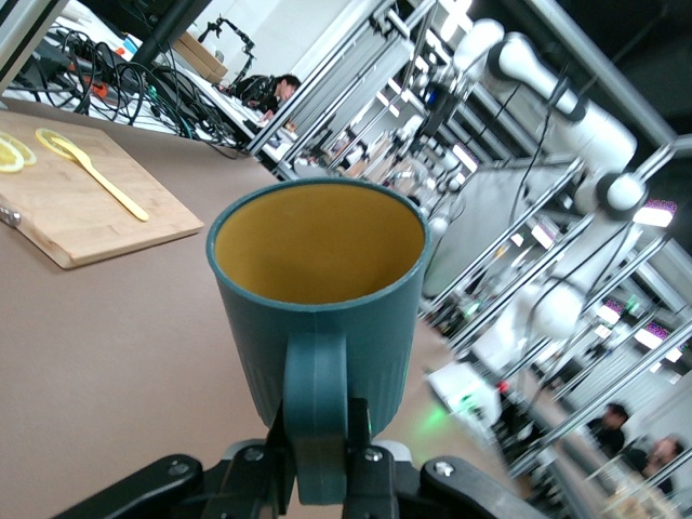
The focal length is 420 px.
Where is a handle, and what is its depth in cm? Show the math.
Pixel: (316, 386)
Edges: (284, 418), (346, 418)
Apparent size = 346 - 284 = 62 px
Actual size ≈ 1.7 cm
Distance from the camera = focal length * actual size / apparent size = 420 * 1.7 / 62 = 11.5 cm
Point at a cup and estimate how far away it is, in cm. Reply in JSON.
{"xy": [318, 258], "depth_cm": 19.1}
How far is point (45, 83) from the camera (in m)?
0.68
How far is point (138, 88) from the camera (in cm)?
101.9
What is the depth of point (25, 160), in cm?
47.4
